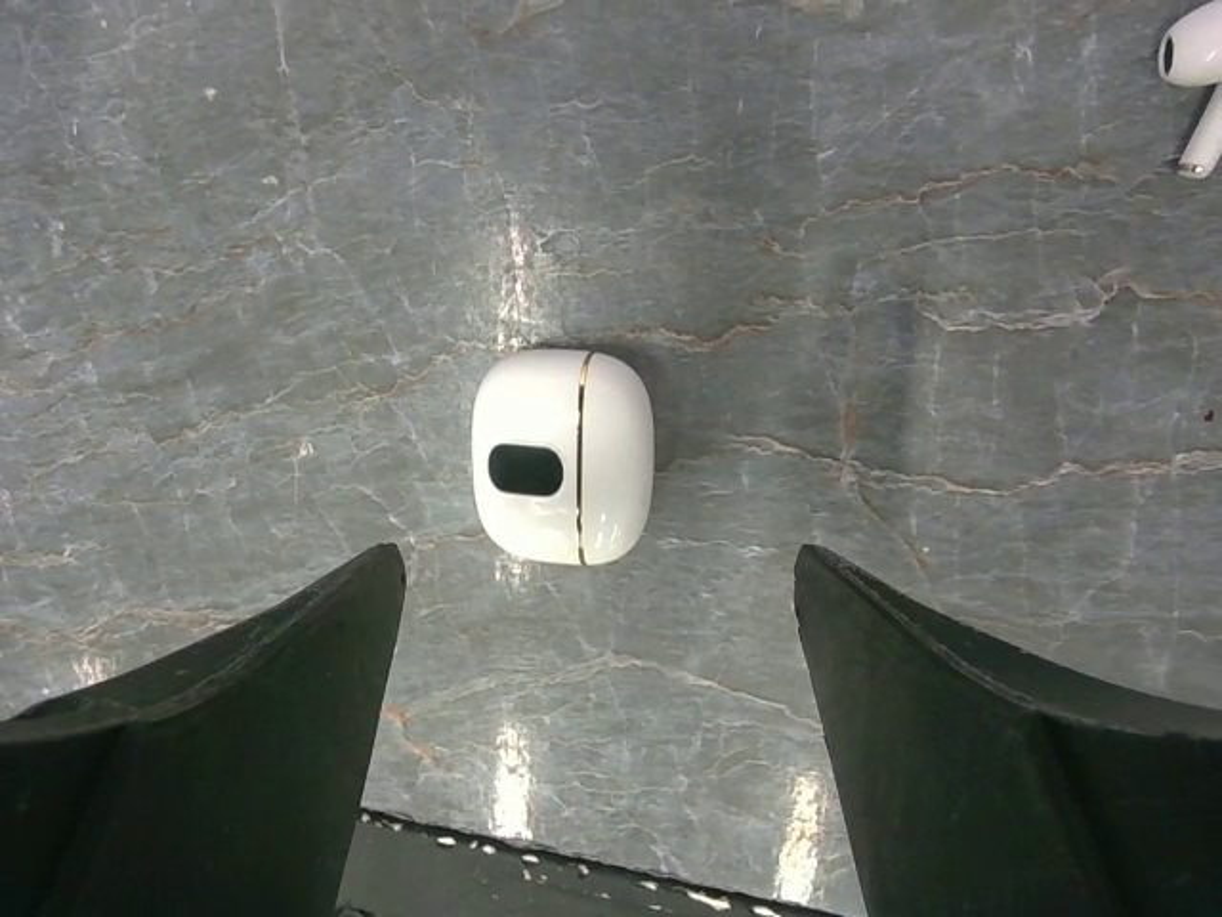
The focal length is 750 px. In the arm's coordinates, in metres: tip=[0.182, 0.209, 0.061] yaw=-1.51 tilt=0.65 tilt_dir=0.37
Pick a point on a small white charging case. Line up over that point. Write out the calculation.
Small white charging case: at (562, 425)
Spot straight below the gripper: (628, 515)
Error right in the image ≈ -0.015 m
Error up in the image ≈ 0.022 m
Image right, in the arm's axes = (cos(yaw), sin(yaw)) = (cos(-1.51), sin(-1.51)) = (0.061, -0.998)
Image up, in the arm's axes = (-sin(yaw), cos(yaw)) = (0.998, 0.061)
Move = error right * image right + error up * image up = -0.015 * (0.061, -0.998) + 0.022 * (0.998, 0.061) = (0.021, 0.016) m
New position = tip + move = (0.182, 0.209) + (0.021, 0.016) = (0.203, 0.225) m
Length of the move = sqrt(0.021^2 + 0.016^2) = 0.026 m
Already lined up (within 0.02 m)? 0.026 >= 0.02, so no
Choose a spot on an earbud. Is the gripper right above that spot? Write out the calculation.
Earbud: at (1190, 52)
Spot straight below the gripper: (628, 515)
Error right in the image ≈ 0.107 m
Error up in the image ≈ 0.098 m
Image right, in the arm's axes = (cos(yaw), sin(yaw)) = (cos(-1.51), sin(-1.51)) = (0.061, -0.998)
Image up, in the arm's axes = (-sin(yaw), cos(yaw)) = (0.998, 0.061)
Move = error right * image right + error up * image up = 0.107 * (0.061, -0.998) + 0.098 * (0.998, 0.061) = (0.104, -0.101) m
New position = tip + move = (0.182, 0.209) + (0.104, -0.101) = (0.286, 0.108) m
Length of the move = sqrt(0.104^2 + (-0.101)^2) = 0.145 m
Lined up (within 0.02 m)? 0.145 >= 0.02, so no
